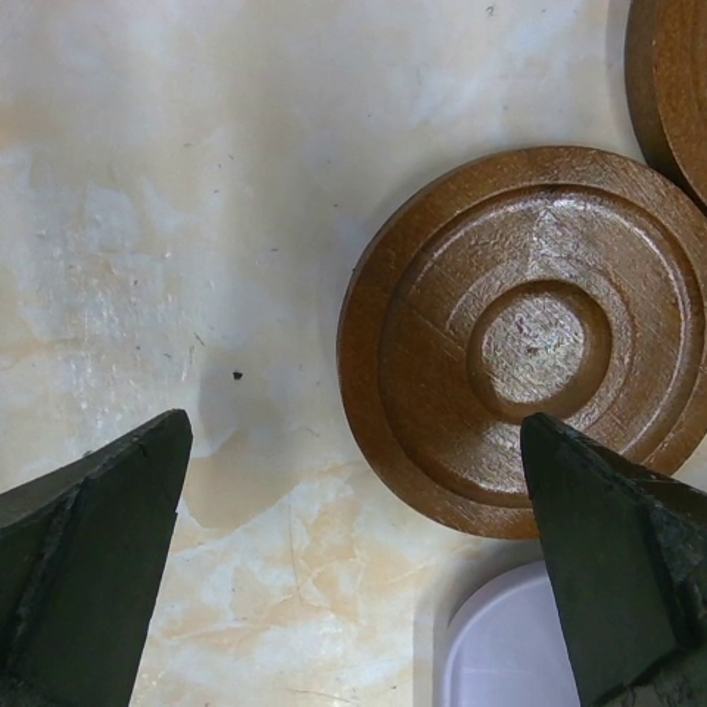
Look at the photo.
TCP to the wooden coaster @ (553, 280) along tool axis (cm) ... 3.1
the wooden coaster @ (553, 280) lateral side ... right
